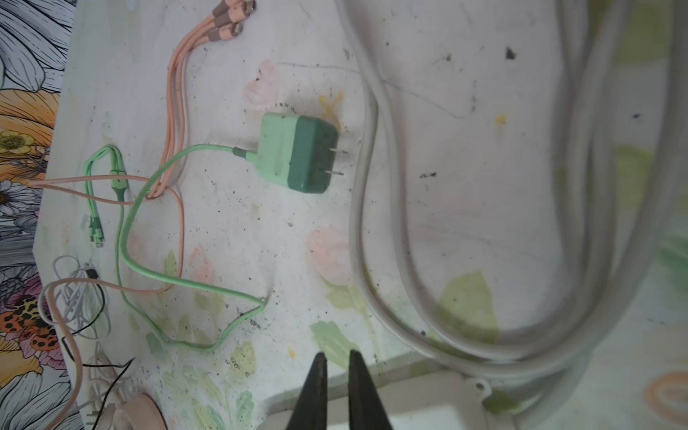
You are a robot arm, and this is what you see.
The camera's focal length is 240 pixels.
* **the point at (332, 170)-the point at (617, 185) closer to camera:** point at (617, 185)
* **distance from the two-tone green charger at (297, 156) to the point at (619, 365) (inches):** 6.9
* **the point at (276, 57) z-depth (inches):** 6.9
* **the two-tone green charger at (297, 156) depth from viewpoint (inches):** 5.5
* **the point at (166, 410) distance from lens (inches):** 12.7
